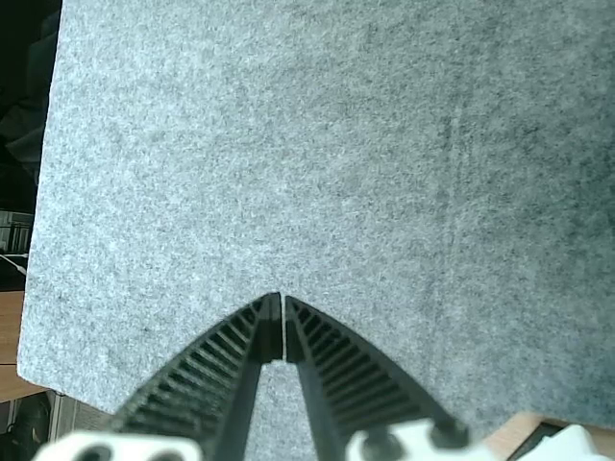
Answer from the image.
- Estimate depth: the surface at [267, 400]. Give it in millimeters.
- ~301mm
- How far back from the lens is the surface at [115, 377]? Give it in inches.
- ~14.3in
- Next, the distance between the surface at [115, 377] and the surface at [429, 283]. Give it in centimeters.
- ~27.0cm
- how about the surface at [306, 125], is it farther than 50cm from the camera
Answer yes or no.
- no
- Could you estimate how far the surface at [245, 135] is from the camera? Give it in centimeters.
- ~32.1cm
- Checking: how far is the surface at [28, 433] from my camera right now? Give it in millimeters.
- ~1270mm
